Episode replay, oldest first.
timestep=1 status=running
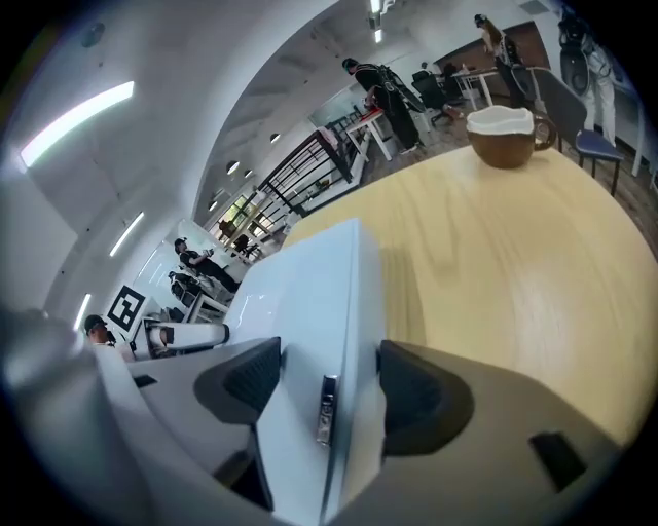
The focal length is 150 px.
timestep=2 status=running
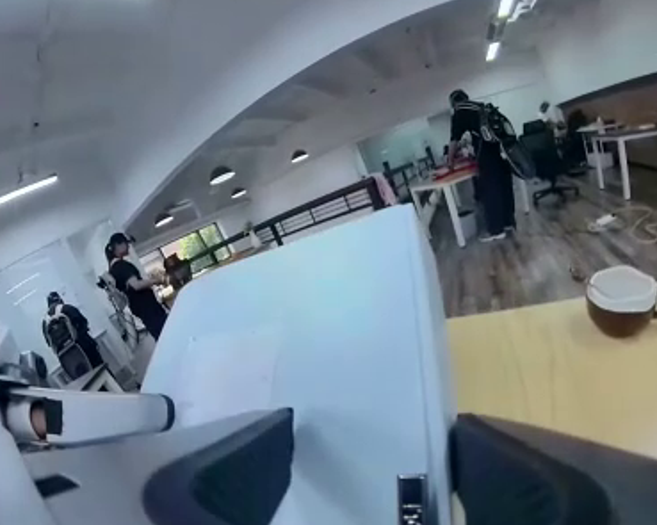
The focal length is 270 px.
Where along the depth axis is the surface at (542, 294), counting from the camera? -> 139 cm
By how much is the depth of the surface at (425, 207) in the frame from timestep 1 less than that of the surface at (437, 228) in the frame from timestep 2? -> 345 cm
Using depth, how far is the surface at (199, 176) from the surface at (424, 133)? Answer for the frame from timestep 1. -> 463 cm
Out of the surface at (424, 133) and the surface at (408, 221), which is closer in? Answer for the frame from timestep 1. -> the surface at (408, 221)
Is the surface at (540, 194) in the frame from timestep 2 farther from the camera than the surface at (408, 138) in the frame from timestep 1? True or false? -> true
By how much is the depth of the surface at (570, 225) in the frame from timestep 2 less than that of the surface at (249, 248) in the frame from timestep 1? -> 177 cm
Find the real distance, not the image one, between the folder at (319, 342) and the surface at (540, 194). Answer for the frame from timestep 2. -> 428 cm
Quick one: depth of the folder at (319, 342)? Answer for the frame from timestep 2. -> 13 cm
